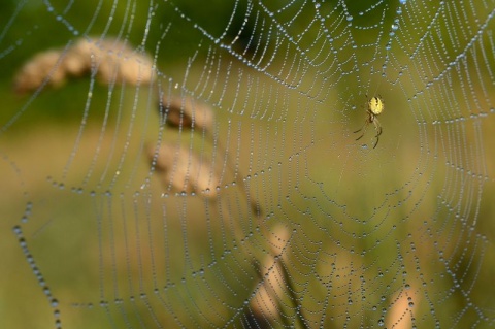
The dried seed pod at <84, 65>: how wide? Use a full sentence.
A gripper closing on the dried seed pod at <84, 65> needs an opening of about 0.010 metres.
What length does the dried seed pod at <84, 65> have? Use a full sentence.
The longest measurement of the dried seed pod at <84, 65> is around 0.038 metres.
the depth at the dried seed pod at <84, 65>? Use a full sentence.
The dried seed pod at <84, 65> appears at a camera distance of 0.287 metres.
